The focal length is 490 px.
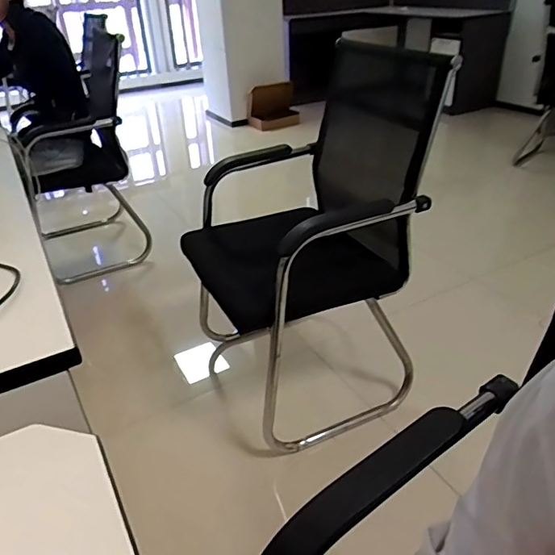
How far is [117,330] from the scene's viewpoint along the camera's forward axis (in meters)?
2.05

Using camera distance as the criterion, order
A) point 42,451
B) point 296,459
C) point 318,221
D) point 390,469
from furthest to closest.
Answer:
point 296,459 → point 318,221 → point 390,469 → point 42,451

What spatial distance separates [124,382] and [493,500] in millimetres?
1955

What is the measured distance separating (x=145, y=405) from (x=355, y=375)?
0.99m

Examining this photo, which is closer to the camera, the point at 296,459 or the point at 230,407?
the point at 296,459

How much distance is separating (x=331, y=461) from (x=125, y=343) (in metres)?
1.11

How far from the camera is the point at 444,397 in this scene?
67.71 inches

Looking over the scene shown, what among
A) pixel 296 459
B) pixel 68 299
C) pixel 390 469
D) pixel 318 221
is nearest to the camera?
pixel 390 469

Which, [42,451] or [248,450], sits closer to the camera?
[42,451]

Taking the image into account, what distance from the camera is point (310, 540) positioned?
1.608ft

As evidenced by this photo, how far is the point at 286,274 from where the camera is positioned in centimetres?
105.6

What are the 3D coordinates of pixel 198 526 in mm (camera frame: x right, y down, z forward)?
(-185, 579, 1149)

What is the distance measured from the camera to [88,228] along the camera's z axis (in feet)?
8.32

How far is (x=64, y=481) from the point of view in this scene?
42.3 centimetres

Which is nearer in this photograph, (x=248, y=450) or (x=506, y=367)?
(x=248, y=450)

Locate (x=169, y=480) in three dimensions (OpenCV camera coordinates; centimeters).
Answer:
(-26.8, 50.1, 121.9)

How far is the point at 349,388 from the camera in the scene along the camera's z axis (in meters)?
1.51

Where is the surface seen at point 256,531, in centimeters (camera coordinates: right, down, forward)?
(-5.3, 62.7, 121.9)

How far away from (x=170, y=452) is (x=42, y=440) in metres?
0.89

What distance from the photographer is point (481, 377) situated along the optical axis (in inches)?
66.99

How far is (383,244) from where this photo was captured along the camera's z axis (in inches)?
52.24

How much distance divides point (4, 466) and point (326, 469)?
983 millimetres

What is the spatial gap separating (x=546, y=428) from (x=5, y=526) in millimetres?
398
